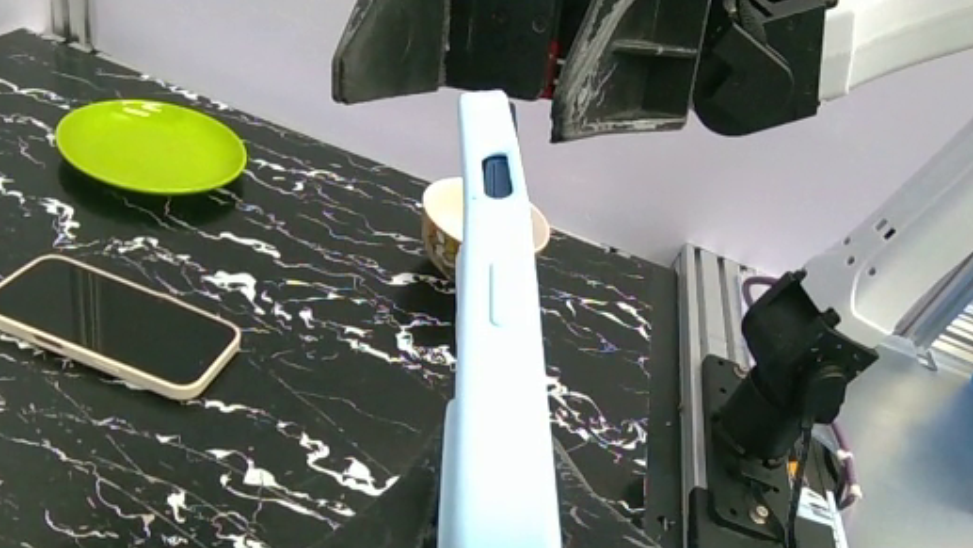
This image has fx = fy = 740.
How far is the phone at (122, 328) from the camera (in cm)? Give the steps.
Physical span ≈ 15.6 cm
Edge pixels: (3, 281), (221, 368)
Apparent span = √((221 − 3)² + (368 − 281)²) = 235 px
Distance = focal length × physical span / apparent span = 740 × 15.6 / 235 = 49.1 cm
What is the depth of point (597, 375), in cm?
63.1
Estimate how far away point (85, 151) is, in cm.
61.2
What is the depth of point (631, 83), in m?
0.235
